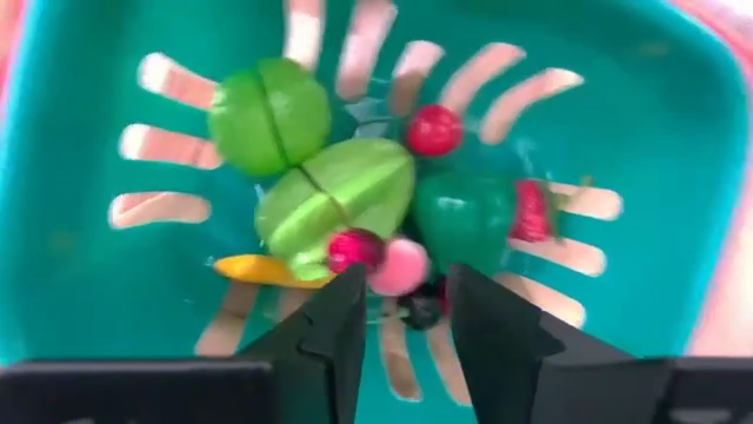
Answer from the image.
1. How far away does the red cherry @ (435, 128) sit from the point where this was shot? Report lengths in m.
approx. 0.18 m
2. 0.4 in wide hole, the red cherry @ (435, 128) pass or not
no
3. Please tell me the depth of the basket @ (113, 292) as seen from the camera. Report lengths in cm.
approx. 14 cm
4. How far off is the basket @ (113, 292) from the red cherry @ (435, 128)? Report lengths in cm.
approx. 15 cm
